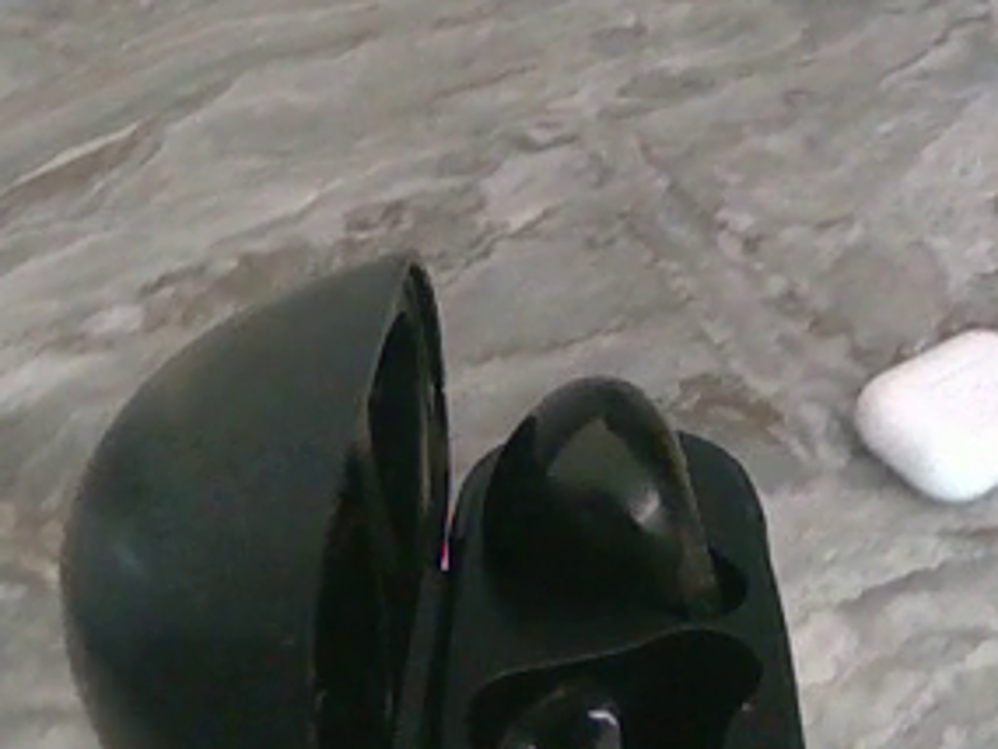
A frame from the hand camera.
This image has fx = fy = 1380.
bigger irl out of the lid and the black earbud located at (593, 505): the lid
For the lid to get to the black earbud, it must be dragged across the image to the right.
